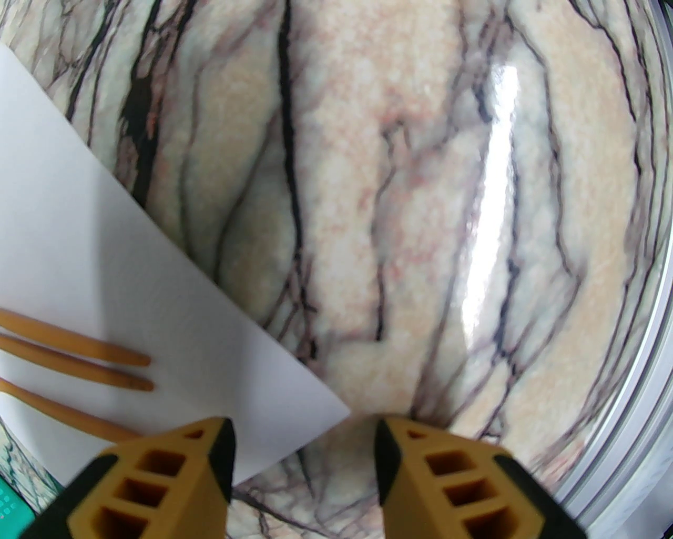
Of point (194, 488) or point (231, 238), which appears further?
point (231, 238)

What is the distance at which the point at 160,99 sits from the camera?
79 millimetres

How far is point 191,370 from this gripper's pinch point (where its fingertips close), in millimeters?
32

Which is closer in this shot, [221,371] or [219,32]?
[219,32]

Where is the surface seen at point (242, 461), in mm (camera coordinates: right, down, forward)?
(-21, 68, 103)

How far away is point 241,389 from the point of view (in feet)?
0.311

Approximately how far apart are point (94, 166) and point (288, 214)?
61 mm

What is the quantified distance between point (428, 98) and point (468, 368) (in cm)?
6.8

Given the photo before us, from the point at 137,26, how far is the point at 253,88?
1.80 inches

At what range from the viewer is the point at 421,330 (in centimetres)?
8.3

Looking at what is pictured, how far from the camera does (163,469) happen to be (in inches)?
2.76

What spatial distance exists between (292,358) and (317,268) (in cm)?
2.5

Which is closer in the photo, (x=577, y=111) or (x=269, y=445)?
(x=577, y=111)

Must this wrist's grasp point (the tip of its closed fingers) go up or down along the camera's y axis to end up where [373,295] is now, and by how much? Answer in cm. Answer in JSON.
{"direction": "up", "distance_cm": 3.7}

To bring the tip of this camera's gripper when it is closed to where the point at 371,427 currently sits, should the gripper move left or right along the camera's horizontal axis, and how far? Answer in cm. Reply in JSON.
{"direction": "right", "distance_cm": 2.4}

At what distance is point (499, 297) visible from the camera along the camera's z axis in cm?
7.7

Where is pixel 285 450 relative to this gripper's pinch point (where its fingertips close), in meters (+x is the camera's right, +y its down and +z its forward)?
(-0.001, 0.014, 0.007)

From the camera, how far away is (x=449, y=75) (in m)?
0.067

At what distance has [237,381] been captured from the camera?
0.094 m

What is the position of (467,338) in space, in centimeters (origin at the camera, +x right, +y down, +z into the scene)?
(4.1, 2.0, 8.1)

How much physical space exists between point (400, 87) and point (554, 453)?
0.428 feet

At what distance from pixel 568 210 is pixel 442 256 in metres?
0.038

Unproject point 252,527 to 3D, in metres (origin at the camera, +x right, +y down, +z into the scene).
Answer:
(-0.022, 0.114, 0.114)

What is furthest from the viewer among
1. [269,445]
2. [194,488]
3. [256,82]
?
[269,445]

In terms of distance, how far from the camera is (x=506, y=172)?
70 mm

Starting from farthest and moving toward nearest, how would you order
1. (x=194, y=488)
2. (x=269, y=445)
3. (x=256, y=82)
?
(x=269, y=445)
(x=256, y=82)
(x=194, y=488)

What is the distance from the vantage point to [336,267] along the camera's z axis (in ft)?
0.270
